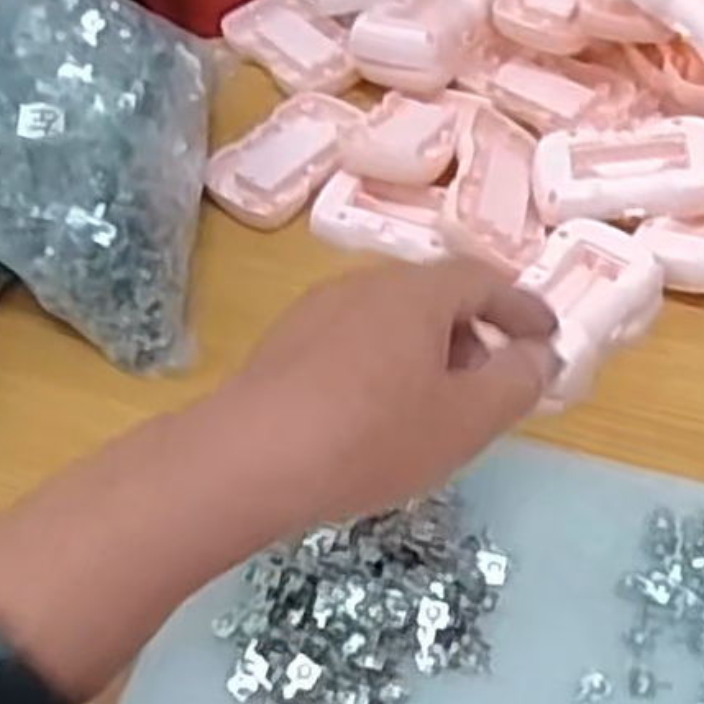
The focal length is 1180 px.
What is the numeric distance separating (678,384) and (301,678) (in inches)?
8.30

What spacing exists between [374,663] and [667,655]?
10.2 cm

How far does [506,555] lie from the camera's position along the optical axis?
17.56 inches

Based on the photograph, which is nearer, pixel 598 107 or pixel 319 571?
pixel 319 571

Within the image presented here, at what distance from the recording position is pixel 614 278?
511 mm

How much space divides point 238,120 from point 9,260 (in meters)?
0.17

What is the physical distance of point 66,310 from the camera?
1.662 feet

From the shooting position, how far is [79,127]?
20.87 inches

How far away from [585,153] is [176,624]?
288mm

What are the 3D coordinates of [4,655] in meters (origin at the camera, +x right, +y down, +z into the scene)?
(-0.088, 0.077, 0.298)

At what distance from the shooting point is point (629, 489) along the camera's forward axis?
461 millimetres

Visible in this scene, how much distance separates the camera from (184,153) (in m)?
0.55

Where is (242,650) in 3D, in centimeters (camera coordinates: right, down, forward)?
(-4.0, 10.7, 42.6)

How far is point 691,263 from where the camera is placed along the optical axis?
1.678 ft

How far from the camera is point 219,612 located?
0.43 metres

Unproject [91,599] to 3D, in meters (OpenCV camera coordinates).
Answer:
(-0.068, 0.064, 0.307)

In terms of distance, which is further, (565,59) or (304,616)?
(565,59)

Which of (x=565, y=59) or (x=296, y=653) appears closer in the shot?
(x=296, y=653)

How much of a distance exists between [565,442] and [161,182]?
0.21 m

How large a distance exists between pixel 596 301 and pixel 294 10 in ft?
0.96

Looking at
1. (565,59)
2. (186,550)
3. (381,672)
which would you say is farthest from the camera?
(565,59)

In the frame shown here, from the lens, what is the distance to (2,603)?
0.989ft

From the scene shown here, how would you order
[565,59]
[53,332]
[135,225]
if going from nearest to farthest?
[135,225], [53,332], [565,59]
